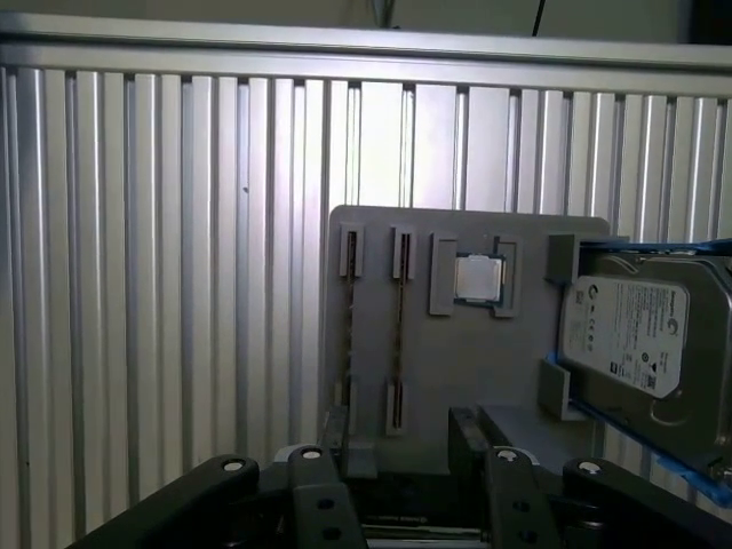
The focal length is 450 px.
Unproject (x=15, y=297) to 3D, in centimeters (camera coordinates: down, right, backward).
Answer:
(1.3, -25.4, -32.3)

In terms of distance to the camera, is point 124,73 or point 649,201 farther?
point 649,201

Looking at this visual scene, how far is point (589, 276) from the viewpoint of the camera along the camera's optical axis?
292 mm

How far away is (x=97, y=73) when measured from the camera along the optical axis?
0.315m

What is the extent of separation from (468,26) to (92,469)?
0.433 m

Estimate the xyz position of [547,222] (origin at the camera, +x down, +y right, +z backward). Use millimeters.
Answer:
(-42, 131, -327)

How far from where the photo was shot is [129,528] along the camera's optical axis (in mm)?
80

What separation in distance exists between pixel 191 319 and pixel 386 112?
20.6 centimetres

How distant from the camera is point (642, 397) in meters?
0.241

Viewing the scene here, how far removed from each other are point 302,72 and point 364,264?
0.143m

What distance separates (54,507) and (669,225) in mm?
511

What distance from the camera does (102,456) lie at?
0.335 meters

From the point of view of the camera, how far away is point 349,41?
0.318 metres

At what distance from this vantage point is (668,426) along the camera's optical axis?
22.3 cm

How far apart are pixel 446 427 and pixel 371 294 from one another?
114 millimetres

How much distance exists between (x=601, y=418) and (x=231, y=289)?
0.856 feet

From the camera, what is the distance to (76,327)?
1.080 ft

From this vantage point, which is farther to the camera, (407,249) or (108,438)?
(108,438)

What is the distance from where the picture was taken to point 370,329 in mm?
327

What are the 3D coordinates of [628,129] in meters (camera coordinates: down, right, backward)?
(-0.112, 0.195, -0.333)
